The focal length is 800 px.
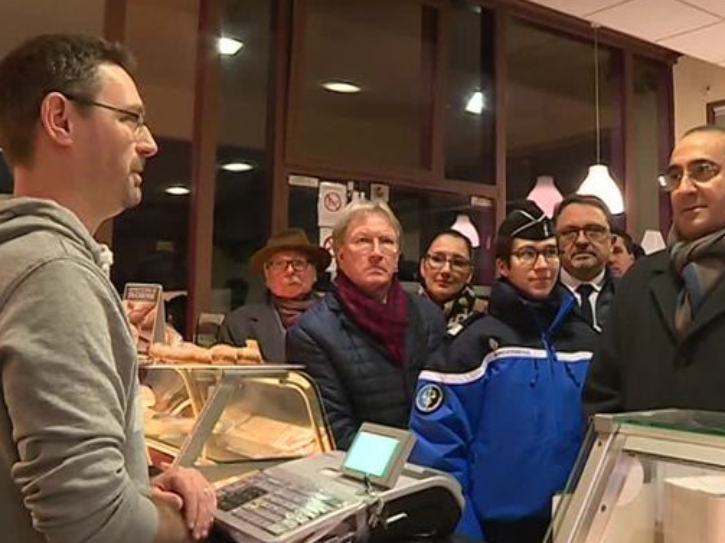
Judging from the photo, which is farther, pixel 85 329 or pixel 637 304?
pixel 637 304

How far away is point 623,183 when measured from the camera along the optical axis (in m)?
1.92

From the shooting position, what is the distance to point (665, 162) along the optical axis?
171cm

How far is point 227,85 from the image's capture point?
2.99 metres

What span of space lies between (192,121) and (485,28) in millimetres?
1119

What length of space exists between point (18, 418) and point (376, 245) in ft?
3.98

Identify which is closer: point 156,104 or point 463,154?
point 156,104

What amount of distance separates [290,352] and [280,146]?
1.46m

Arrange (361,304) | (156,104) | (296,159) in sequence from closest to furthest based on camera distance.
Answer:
(361,304), (156,104), (296,159)

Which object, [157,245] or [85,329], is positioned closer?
[85,329]

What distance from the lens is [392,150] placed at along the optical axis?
3474 millimetres

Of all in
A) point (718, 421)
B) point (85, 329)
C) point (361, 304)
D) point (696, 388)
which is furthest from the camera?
point (361, 304)

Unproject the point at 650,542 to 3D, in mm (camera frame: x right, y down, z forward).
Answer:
(392, 369, 1085)

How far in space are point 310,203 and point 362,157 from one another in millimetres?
303

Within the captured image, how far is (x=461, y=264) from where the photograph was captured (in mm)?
2717

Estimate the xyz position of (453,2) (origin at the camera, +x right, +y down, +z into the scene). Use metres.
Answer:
(0.27, -0.82, 2.42)

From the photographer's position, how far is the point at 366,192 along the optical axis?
11.5 ft

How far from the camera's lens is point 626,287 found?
1590 mm

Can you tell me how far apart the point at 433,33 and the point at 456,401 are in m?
1.48

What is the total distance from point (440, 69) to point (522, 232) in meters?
1.24

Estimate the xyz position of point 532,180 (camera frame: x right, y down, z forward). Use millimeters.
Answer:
(559, -298, 2621)

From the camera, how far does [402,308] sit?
2038 millimetres

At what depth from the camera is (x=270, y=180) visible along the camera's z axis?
10.8 feet
